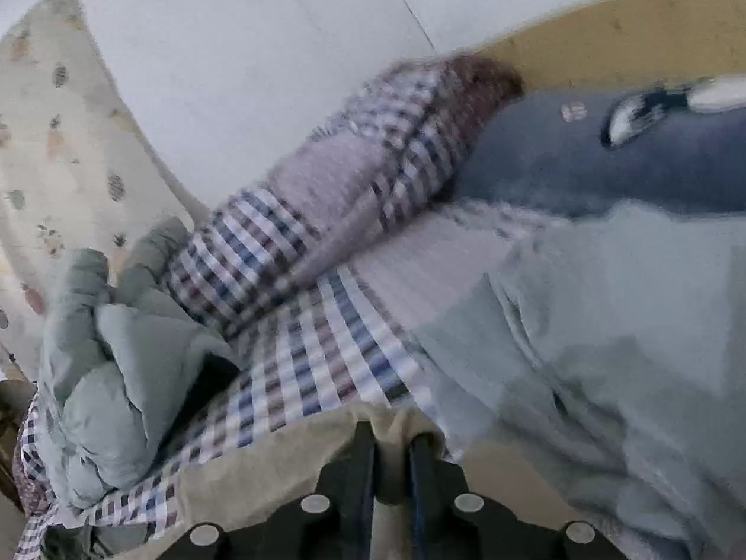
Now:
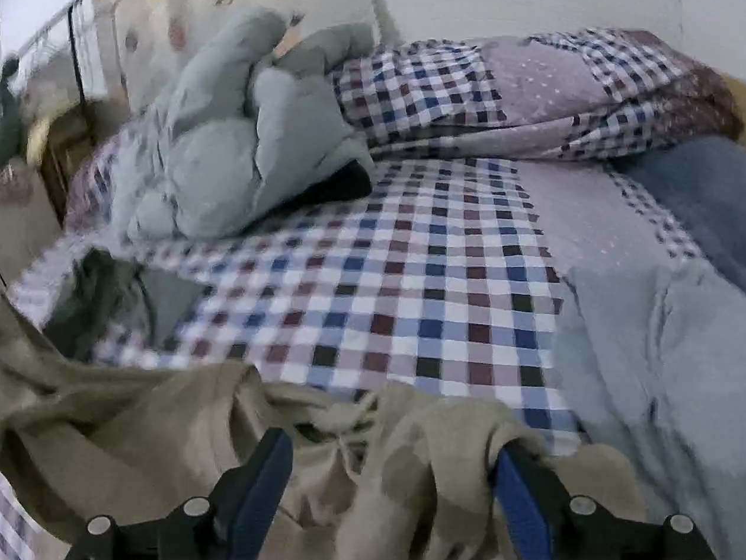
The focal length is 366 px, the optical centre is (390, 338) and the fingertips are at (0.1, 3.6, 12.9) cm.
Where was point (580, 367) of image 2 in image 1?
[469, 416]
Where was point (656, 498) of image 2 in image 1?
[612, 484]
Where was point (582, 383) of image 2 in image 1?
[480, 427]
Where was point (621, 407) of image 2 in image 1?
[526, 424]
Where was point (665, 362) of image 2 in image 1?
[543, 353]
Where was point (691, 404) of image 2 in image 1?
[595, 368]
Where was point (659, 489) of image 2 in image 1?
[608, 473]
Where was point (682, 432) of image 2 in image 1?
[600, 401]
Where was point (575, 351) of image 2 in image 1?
[457, 406]
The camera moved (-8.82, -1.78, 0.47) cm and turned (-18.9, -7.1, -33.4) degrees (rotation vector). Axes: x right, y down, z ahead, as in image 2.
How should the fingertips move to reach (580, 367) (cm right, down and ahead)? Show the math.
Same point in image 1: (469, 416)
Lens distortion: too large to triangulate
Depth by eye ~ 29.6 cm
Right of the camera ~ 17.0 cm
Down from the camera ~ 2.6 cm
Offset = (right, down, depth) - fingertips = (17.0, 2.6, 29.6) - (0.1, 3.6, 12.9) = (16.9, -1.0, 16.7) cm
Would closing now pinch that exact spot? no
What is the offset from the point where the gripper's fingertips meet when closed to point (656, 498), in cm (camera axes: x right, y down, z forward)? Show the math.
Same point in image 1: (612, 484)
Lens distortion: too large to triangulate
Depth by eye ~ 19.3 cm
Right of the camera ~ 19.2 cm
Down from the camera ~ 11.6 cm
Offset = (right, down, depth) - fingertips = (19.2, 11.6, 19.3) - (0.1, 3.6, 12.9) = (19.1, 8.0, 6.4) cm
Would closing now pinch that exact spot? no
